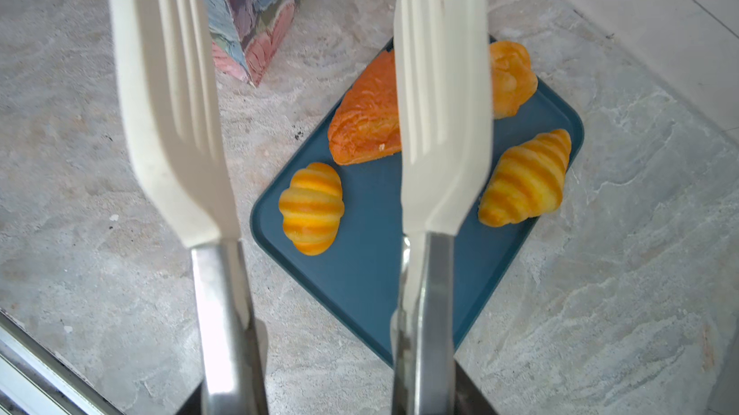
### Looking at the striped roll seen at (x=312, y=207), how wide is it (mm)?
Around 64 millimetres.

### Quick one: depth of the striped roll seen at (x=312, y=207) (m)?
Around 0.303 metres.

